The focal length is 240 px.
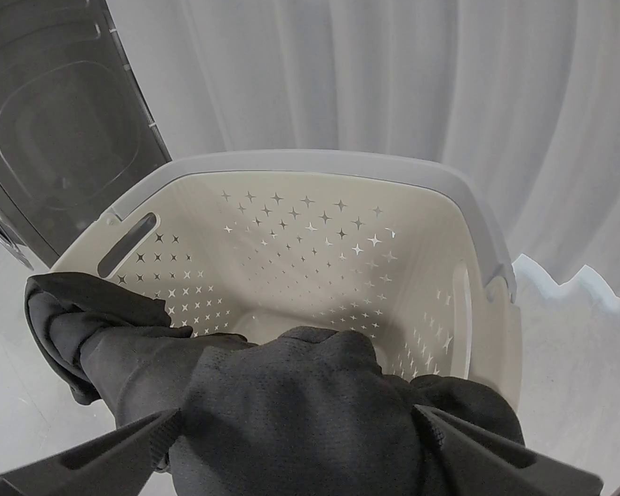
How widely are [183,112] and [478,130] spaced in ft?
2.068

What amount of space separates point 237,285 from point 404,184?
1.186ft

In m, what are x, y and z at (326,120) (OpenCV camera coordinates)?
(0.035, -0.249, 0.458)

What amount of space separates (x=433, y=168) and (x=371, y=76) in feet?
0.876

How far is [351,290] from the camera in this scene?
37.5 centimetres

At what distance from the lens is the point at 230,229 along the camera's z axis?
1.246ft

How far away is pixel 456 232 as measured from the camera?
19.2 cm

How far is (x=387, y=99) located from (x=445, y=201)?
0.281m

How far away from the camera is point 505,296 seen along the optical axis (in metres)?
0.107

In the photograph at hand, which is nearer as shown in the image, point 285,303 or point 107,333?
point 107,333

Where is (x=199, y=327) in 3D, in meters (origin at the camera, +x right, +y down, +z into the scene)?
(-0.206, 0.144, 0.410)

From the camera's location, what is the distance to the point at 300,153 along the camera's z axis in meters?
0.263

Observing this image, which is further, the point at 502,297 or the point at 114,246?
the point at 114,246

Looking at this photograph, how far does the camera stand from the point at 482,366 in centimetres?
10.4

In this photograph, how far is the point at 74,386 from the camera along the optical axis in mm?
155

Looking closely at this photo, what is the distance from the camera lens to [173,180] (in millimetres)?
320

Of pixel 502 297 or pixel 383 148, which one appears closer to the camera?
pixel 502 297
